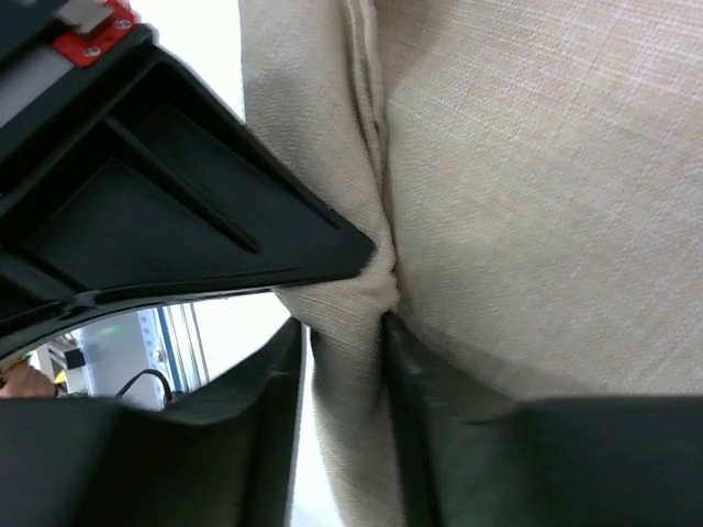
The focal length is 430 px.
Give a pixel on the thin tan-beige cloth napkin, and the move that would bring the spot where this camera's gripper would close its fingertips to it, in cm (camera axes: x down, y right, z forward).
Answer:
[528,165], offset (-4.6, 4.7, -4.2)

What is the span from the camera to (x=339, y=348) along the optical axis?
0.436 feet

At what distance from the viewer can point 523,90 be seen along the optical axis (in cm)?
10.5

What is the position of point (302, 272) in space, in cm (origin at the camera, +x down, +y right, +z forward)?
(0.2, -1.3, 12.3)

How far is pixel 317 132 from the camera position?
0.127 meters

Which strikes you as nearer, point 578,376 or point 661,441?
point 661,441

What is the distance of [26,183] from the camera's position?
8.6cm

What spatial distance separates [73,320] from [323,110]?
0.282 feet

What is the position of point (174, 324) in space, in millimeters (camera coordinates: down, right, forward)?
(46, -134, 327)

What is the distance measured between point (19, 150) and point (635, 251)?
130mm

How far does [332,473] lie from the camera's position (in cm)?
14.9

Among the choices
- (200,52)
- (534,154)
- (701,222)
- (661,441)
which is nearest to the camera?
(661,441)

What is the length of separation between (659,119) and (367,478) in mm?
129

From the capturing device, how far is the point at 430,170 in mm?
129

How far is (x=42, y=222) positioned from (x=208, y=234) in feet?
0.118

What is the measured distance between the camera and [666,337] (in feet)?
0.300

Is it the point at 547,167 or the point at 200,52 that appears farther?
the point at 200,52

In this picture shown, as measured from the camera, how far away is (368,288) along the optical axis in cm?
13.6
